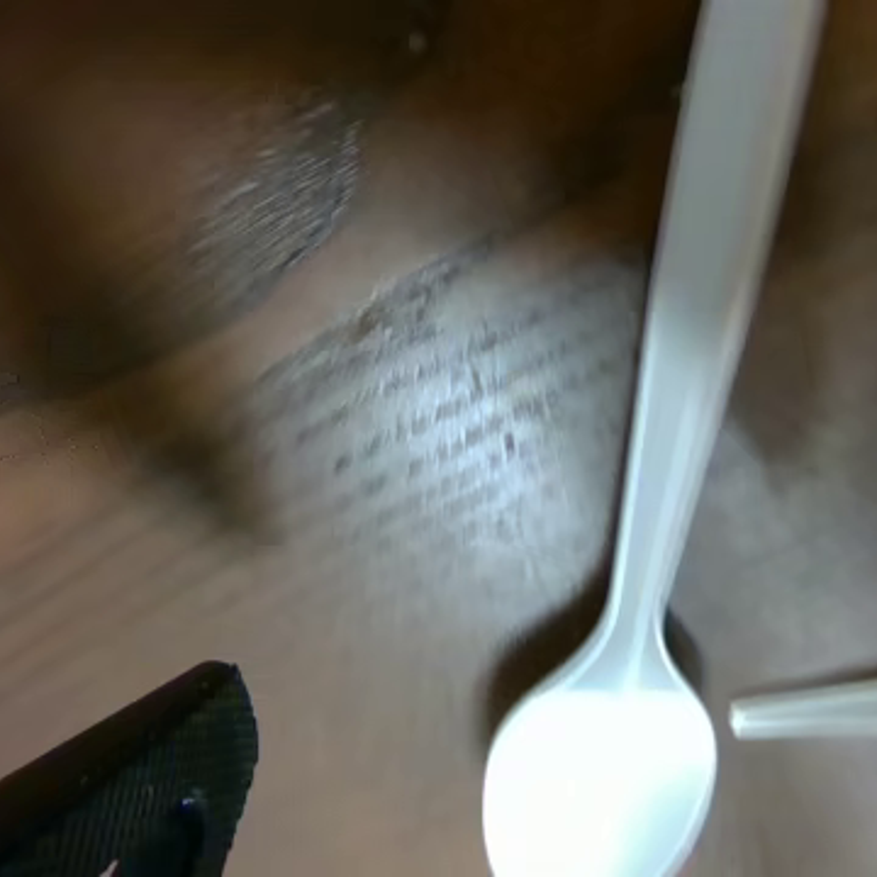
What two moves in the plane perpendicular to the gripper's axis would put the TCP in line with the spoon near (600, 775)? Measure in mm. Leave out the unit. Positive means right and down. [7, 35]
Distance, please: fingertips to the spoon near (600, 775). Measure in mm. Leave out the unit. 44
